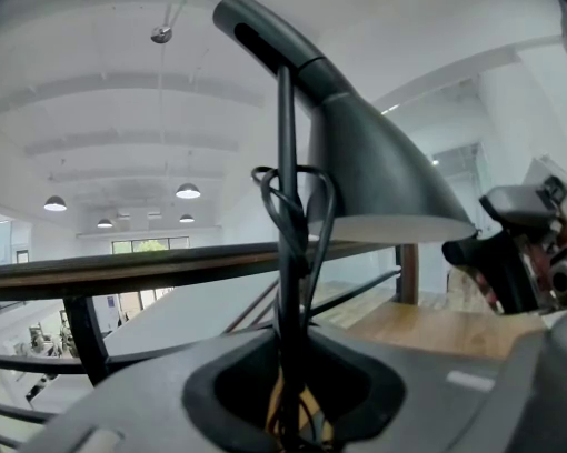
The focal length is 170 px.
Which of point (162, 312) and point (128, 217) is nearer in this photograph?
point (162, 312)

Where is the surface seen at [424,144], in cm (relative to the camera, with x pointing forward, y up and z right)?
(259.1, 166.3, 270.2)

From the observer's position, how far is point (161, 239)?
5825 millimetres

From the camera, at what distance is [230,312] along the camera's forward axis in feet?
5.965

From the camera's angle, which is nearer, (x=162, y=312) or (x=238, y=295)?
(x=162, y=312)

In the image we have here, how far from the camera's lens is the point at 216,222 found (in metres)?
6.737

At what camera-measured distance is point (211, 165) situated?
4.836 m

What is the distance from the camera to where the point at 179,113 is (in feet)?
9.558

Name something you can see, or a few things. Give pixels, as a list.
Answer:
- lamp [375, 175]

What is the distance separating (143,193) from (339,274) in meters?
6.957

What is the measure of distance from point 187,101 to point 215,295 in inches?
142.55

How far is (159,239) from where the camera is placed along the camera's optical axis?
5.774 meters

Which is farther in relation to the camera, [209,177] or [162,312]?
[209,177]

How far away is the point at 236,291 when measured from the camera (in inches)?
78.50

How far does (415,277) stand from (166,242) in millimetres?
7535

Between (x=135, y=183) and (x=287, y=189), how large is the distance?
6332 millimetres

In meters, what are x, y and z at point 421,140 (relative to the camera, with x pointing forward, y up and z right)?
(2.605, 1.757, 2.673)

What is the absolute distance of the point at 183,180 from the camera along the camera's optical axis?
499.2 centimetres
